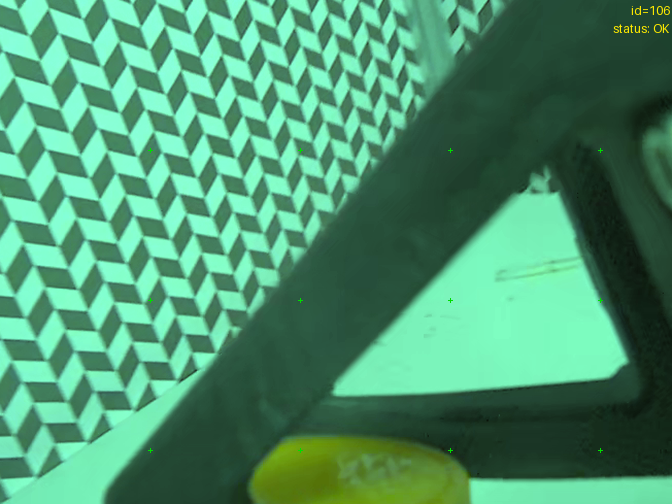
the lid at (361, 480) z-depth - 3 inches
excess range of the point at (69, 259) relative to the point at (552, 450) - 19 inches
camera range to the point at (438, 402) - 4 inches
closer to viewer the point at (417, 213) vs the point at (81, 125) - the point at (417, 213)
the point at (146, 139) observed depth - 25 inches
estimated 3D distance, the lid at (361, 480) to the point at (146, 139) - 23 inches
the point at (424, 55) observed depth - 33 inches
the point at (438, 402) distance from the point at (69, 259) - 21 inches
